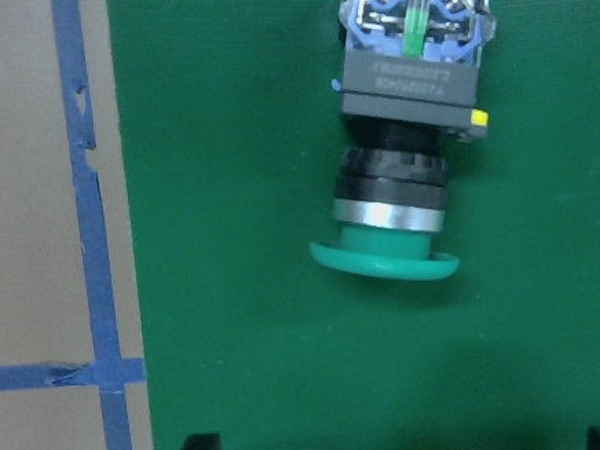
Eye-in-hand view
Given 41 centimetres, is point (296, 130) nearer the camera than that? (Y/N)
Y

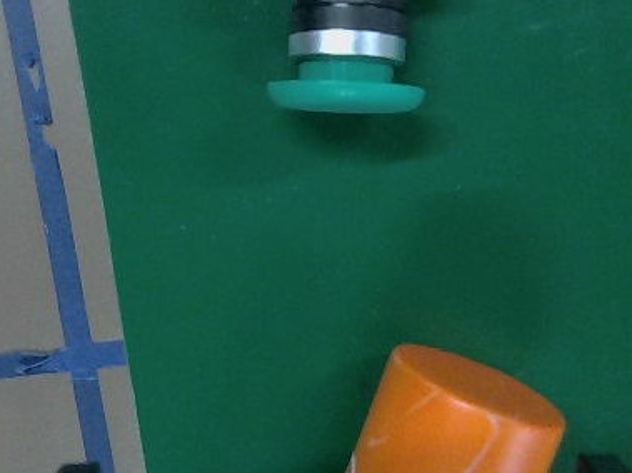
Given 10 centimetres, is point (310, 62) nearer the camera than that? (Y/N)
N

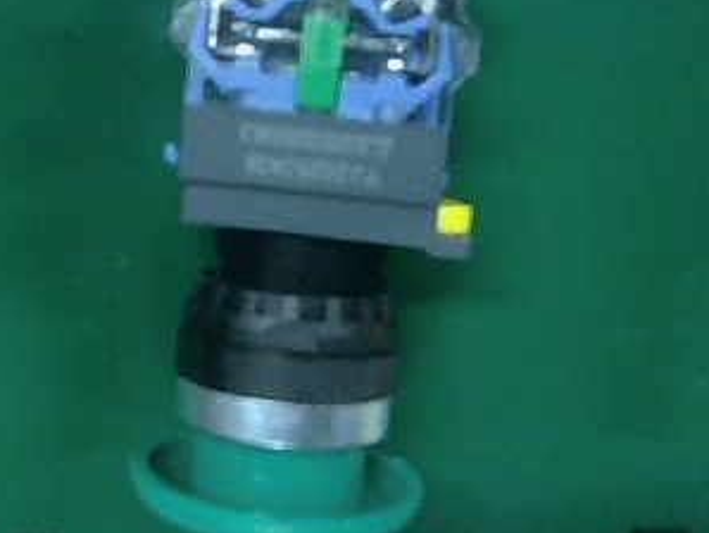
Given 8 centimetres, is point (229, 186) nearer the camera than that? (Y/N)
N

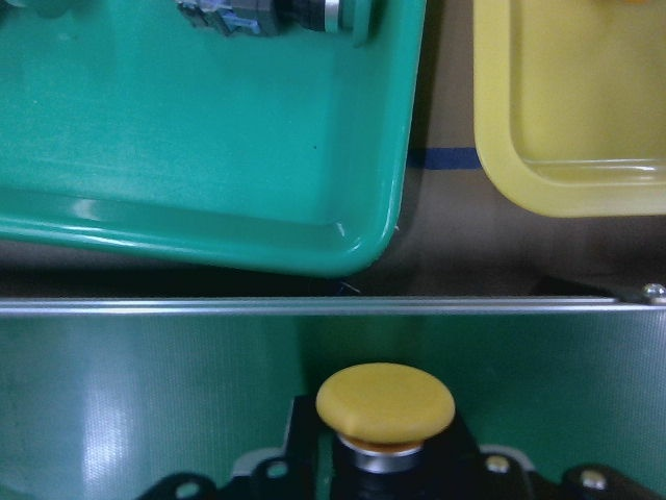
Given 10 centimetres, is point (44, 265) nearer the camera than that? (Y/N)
N

